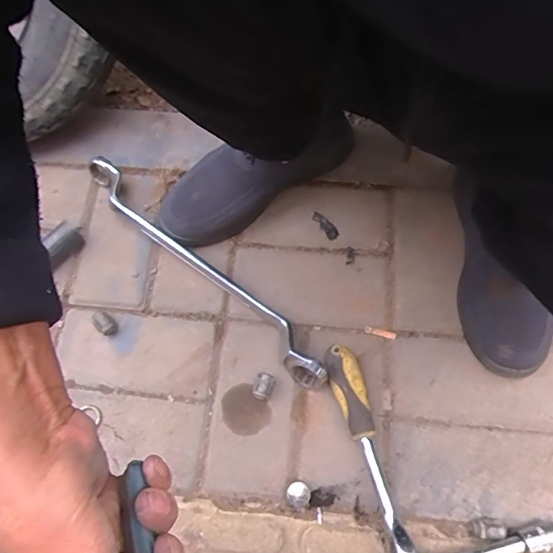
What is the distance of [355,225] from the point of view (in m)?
0.611

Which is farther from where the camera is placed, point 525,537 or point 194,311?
point 194,311

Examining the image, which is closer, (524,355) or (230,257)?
(524,355)

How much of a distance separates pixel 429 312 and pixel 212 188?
11.87 inches

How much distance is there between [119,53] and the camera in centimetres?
32.7

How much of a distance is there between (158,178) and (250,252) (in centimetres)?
16.2

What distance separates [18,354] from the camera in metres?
0.201

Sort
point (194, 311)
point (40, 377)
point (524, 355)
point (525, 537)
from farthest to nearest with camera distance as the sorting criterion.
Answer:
point (194, 311) → point (524, 355) → point (525, 537) → point (40, 377)

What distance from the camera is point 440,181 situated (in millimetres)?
623

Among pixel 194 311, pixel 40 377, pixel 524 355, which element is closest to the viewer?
pixel 40 377

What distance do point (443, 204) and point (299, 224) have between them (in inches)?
7.27

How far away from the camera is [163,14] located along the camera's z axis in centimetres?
28.1

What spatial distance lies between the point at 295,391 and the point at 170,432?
14.9 cm

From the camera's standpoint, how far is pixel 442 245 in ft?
1.950

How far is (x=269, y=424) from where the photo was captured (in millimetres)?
517

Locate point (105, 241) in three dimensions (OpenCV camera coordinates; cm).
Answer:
(-22.5, -4.6, 61.1)

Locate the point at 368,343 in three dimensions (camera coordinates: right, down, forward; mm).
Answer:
(108, 80, 558)

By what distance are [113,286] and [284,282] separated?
8.43 inches

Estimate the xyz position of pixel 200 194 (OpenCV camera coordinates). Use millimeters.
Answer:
(-93, -101, 575)

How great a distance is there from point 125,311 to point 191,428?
0.163 metres

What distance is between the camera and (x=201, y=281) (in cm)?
58.6

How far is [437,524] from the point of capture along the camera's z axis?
19.05 inches

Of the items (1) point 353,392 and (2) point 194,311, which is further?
(2) point 194,311
